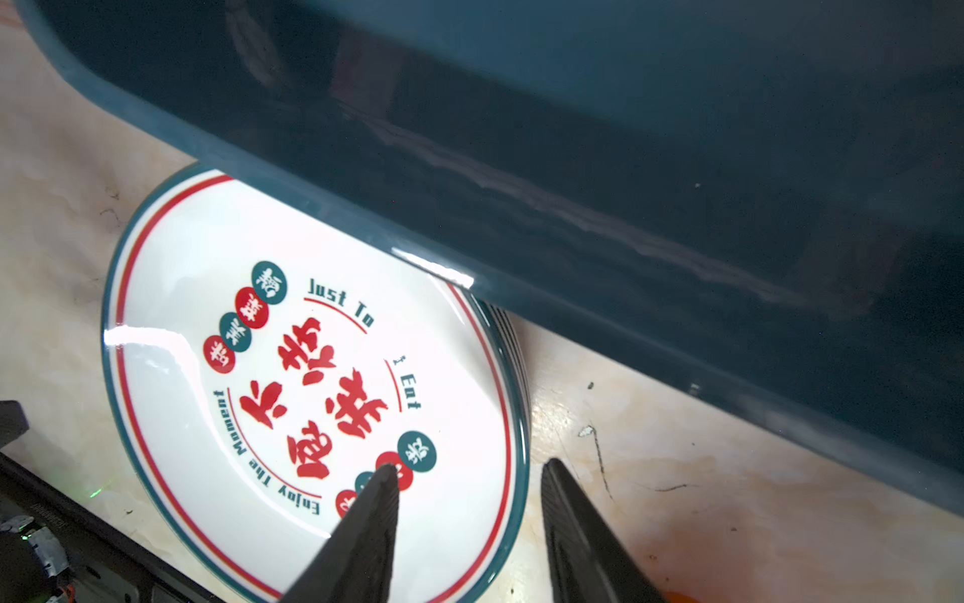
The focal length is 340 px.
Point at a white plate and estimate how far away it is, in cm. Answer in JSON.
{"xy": [239, 285], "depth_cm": 15.7}
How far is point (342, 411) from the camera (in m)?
0.158
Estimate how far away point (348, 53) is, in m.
0.142
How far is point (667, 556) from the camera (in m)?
0.158
